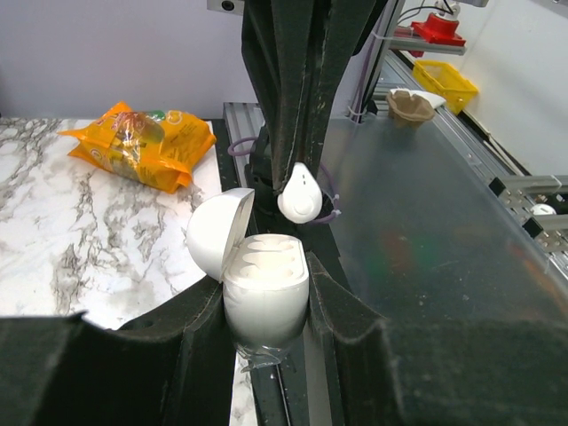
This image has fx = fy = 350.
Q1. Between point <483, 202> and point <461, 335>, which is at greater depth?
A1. I'd go with point <483, 202>.

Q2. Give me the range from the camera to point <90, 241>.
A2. I'd estimate 46.6 cm.

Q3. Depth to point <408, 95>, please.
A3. Around 83.4 cm.

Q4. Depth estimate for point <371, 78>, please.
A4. Approximately 74.6 cm.

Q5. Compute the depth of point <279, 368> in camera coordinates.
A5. Estimated at 39.8 cm.

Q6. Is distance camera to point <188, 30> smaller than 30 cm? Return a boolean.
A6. False

